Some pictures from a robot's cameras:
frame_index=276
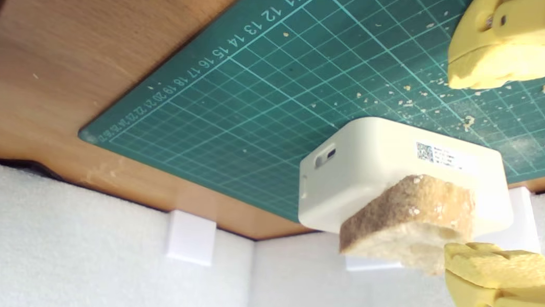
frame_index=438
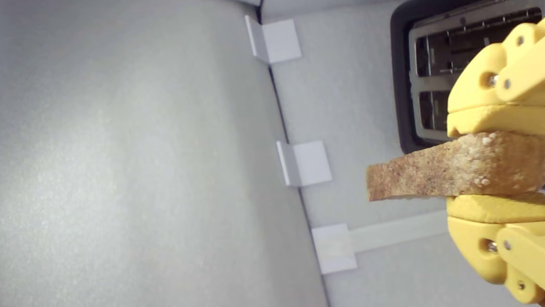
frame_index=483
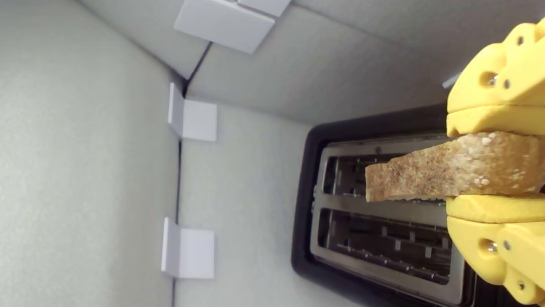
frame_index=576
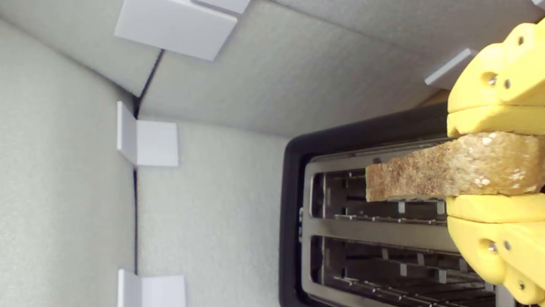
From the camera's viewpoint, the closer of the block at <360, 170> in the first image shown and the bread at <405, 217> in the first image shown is the bread.
